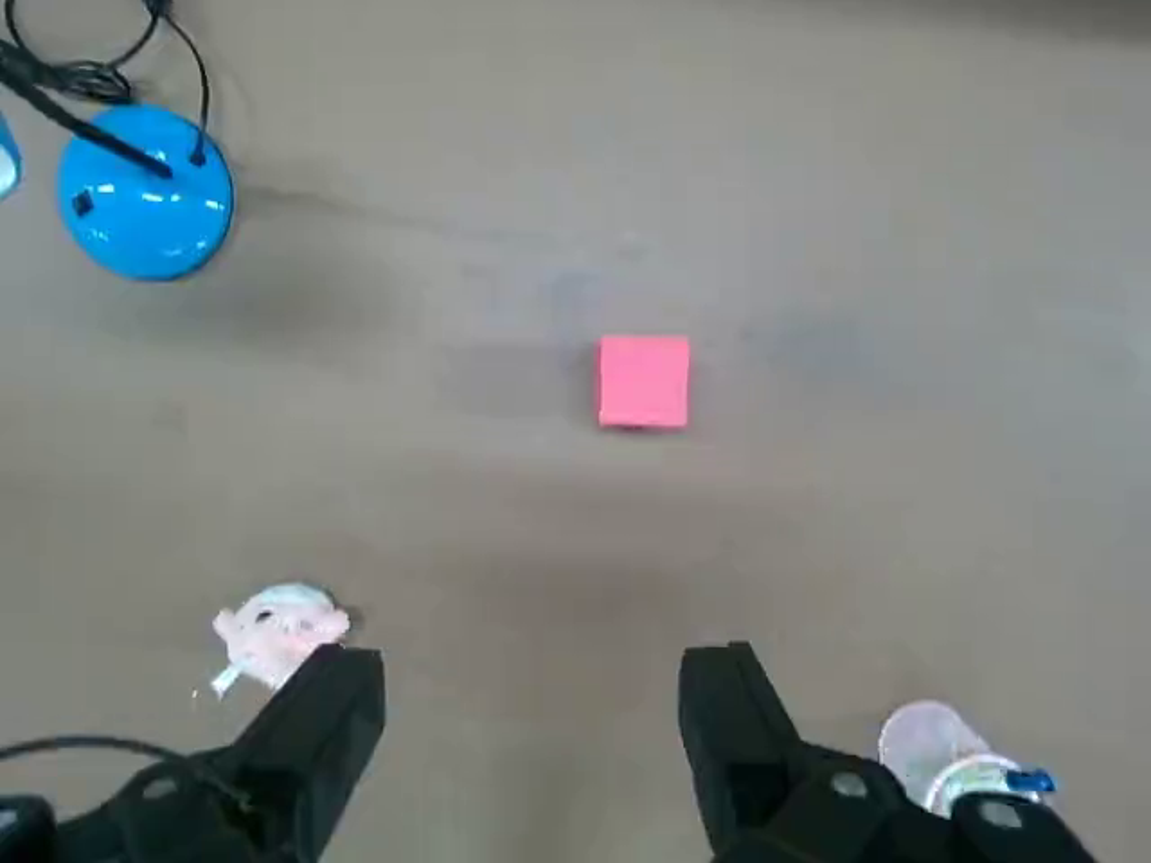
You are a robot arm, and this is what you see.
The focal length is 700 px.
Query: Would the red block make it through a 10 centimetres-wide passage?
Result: Yes.
